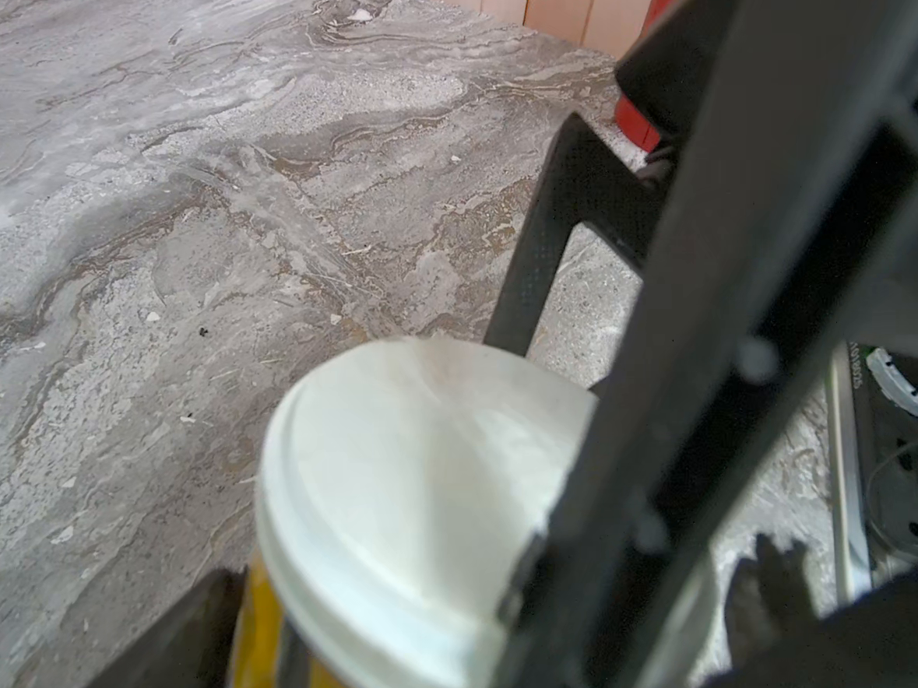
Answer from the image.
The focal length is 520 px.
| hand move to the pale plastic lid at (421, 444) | Left: 0.008 m, up: 0.036 m, back: 0.004 m |
